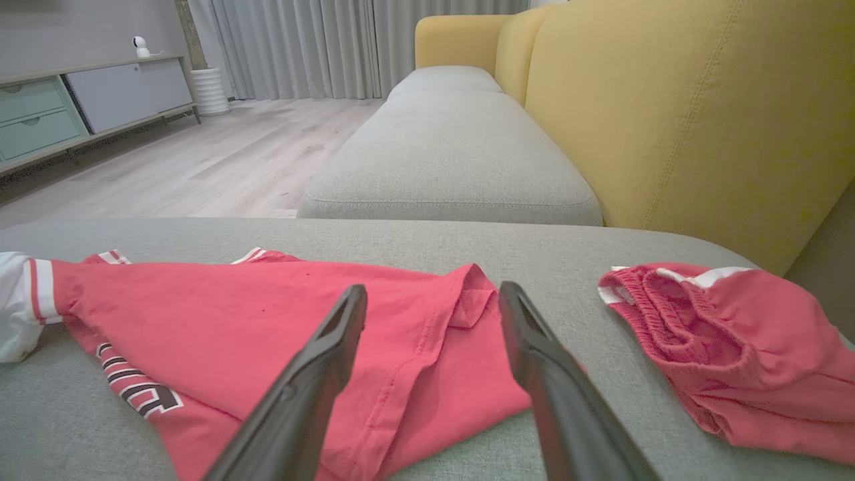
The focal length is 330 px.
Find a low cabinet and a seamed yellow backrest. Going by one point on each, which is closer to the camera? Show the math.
Low cabinet: at (81, 101), depth ≈ 168.8 cm
Seamed yellow backrest: at (701, 119), depth ≈ 42.4 cm
Depths: 42.4 < 168.8
Closer to the camera: seamed yellow backrest
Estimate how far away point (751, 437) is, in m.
0.167
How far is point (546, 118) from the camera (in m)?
1.060
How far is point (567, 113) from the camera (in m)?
0.847
